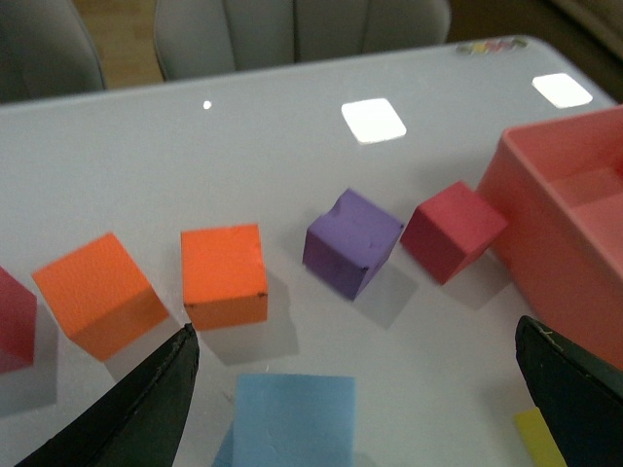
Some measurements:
The side-to-side move that centers the gripper on the orange block at (225, 276) is 2.8 in left.
Depth-wise, along the approach, the orange block at (225, 276) lies in front of the fingers by 5.9 in.
